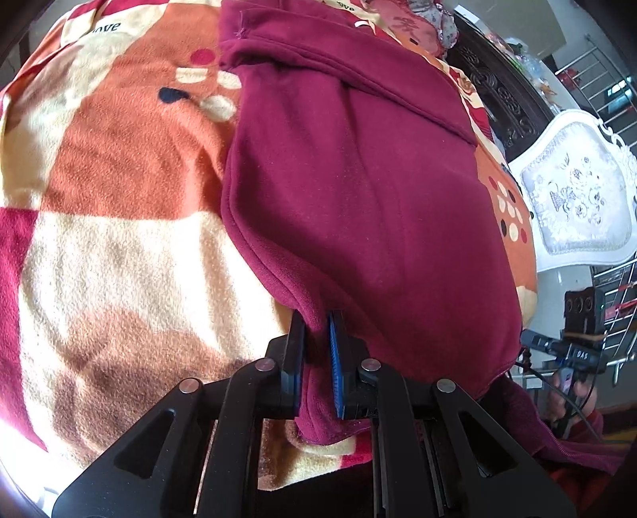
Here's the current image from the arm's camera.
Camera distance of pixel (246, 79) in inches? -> I'd estimate 6.2 inches.
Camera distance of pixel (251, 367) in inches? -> I'd estimate 2.9 inches.
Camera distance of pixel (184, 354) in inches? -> I'd estimate 4.3 inches.
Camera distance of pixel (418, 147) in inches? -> I'd estimate 9.0 inches.
